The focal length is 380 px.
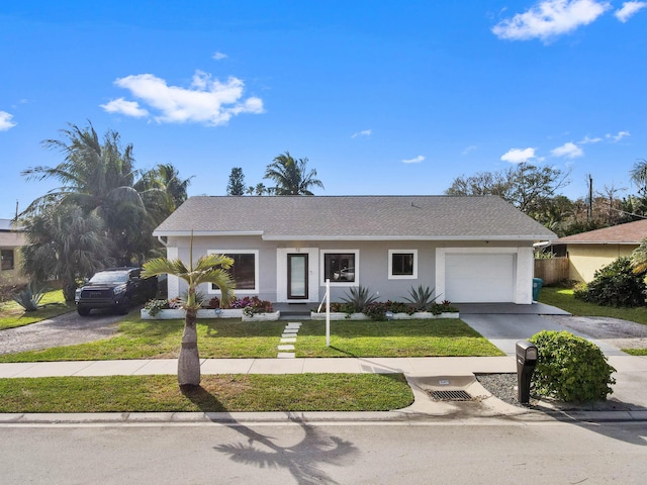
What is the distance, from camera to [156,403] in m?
6.12

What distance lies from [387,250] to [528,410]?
29.6 feet

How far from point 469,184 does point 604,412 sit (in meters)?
36.8

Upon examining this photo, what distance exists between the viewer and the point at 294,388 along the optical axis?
22.1 ft

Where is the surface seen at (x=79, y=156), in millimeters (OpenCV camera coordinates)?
(-13042, -4618, 20344)

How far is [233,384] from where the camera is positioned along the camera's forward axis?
22.8 ft

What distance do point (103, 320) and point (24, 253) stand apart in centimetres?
762

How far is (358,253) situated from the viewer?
576 inches

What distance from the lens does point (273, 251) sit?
1467 cm

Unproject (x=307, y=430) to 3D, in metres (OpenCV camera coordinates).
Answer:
(-0.22, 2.66, 5.38)

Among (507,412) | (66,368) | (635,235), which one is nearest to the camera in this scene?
(507,412)

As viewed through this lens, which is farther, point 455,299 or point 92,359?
point 455,299

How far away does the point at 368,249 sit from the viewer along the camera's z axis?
48.0ft

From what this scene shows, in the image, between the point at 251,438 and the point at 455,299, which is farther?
the point at 455,299

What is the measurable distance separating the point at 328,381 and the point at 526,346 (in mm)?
3430

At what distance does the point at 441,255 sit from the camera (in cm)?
1462

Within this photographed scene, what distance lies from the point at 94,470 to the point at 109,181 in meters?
19.6

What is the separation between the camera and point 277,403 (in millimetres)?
6121

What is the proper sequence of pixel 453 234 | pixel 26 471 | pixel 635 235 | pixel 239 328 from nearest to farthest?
pixel 26 471 → pixel 239 328 → pixel 453 234 → pixel 635 235

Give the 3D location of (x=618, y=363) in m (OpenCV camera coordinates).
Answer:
(6.29, 2.58, 8.12)

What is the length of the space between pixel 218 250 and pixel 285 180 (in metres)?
23.2

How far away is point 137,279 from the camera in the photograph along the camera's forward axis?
15602mm

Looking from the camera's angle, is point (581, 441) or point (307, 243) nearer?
point (581, 441)
